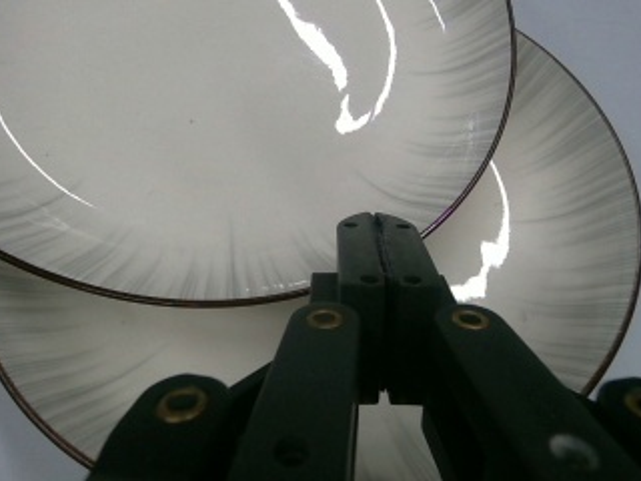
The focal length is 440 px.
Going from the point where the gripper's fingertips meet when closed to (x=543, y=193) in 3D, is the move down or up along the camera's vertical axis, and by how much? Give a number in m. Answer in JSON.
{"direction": "up", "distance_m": 0.022}

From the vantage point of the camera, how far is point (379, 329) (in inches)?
3.10

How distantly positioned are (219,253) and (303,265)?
0.03 m

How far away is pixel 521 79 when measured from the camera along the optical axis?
0.484 ft

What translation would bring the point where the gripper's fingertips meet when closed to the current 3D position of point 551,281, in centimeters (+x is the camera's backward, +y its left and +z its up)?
(-1.3, -5.5, -0.6)

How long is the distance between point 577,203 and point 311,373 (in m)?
0.11

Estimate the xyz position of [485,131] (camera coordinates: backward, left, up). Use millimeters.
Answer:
(-151, -58, 38)

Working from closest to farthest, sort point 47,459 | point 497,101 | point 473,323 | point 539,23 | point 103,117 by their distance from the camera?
point 473,323 → point 47,459 → point 497,101 → point 103,117 → point 539,23

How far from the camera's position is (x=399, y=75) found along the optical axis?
17.5cm

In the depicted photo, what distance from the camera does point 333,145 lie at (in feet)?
0.56

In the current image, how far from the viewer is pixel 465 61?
0.16m

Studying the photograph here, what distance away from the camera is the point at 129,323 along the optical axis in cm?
12.9

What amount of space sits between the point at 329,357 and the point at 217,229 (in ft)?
0.33

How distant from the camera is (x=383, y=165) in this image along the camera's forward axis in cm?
16.5

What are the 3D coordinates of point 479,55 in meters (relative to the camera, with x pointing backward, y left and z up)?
(-0.157, -0.059, 0.068)

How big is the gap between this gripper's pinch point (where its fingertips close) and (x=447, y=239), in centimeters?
4.5

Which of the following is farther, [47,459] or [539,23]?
[539,23]

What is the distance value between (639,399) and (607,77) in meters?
0.20

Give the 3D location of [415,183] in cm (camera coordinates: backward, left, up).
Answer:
(-15.7, -3.5, 2.1)

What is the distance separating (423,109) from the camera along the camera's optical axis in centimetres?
16.7

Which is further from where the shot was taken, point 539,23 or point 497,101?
point 539,23

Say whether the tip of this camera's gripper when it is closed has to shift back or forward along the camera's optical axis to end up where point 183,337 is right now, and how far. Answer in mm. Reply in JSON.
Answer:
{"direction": "forward", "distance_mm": 22}

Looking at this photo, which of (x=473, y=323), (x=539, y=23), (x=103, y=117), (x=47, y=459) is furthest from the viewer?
(x=539, y=23)

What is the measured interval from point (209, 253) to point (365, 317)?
0.09 metres

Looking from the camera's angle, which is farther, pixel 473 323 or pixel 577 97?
pixel 577 97

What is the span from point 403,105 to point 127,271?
0.385 ft

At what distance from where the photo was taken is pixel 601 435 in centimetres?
4.7
